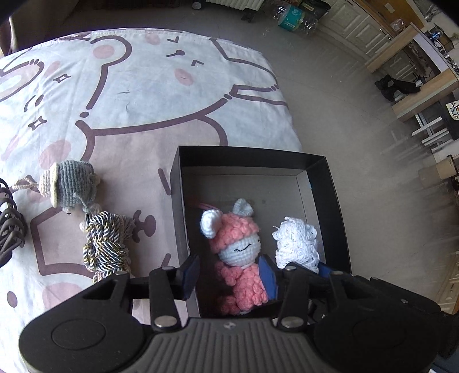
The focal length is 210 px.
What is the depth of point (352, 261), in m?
0.570
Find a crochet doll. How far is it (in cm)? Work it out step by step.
Position in the image: (238, 252)
Opposite edges: (226, 213), (249, 310)
Span in pixels = √((249 − 226)² + (310 − 213)²) = 100 px
True span ≈ 10.3 cm
Depth = focal length × true span ÷ span in pixels = 210 × 10.3 ÷ 100 = 21.6 cm
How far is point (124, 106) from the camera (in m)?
0.254
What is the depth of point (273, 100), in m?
0.369
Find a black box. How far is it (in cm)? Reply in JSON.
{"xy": [330, 184], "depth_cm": 26.5}
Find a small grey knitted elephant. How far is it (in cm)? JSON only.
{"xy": [69, 186], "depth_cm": 16.5}
